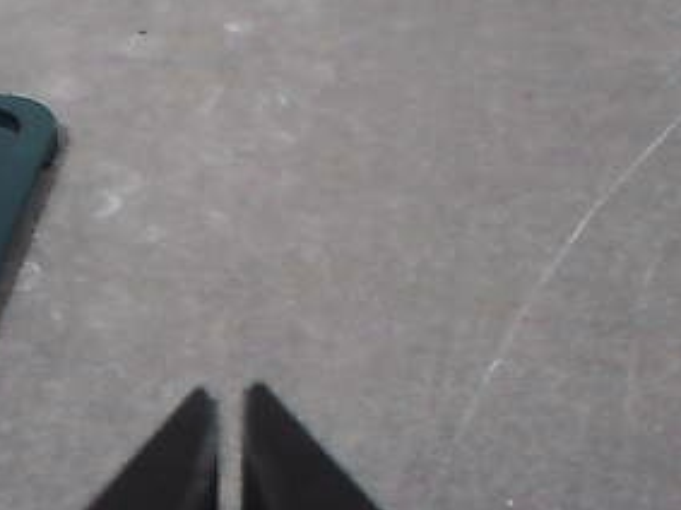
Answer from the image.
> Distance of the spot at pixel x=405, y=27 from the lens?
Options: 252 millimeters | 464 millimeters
464 millimeters
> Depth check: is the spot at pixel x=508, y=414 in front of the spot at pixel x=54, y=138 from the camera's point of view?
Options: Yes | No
Yes
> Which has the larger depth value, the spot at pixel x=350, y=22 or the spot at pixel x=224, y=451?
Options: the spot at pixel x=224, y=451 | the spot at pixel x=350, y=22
the spot at pixel x=350, y=22
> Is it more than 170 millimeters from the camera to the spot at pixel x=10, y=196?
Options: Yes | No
Yes
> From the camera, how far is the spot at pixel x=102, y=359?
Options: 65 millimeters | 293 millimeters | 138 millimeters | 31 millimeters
293 millimeters
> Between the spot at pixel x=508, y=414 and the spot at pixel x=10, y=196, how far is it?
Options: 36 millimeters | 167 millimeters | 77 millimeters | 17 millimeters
167 millimeters
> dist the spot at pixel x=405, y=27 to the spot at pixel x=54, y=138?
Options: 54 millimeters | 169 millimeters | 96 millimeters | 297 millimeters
169 millimeters
